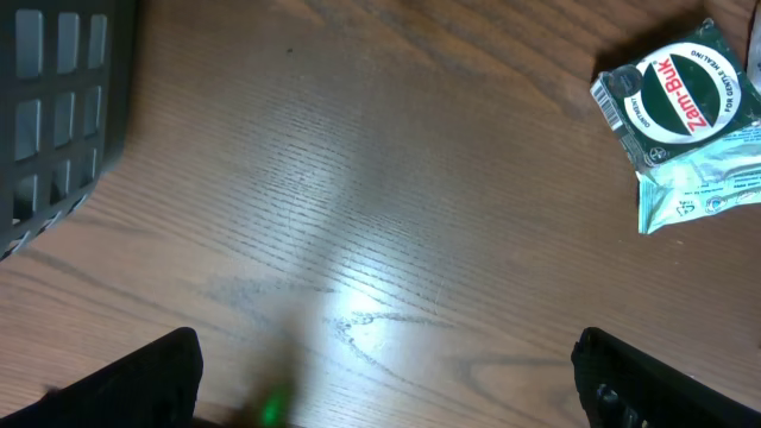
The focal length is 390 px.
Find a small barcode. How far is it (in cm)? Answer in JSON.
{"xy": [603, 100], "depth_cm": 23.0}
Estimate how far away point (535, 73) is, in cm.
24.3
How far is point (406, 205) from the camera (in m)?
0.279
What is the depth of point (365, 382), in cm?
34.5
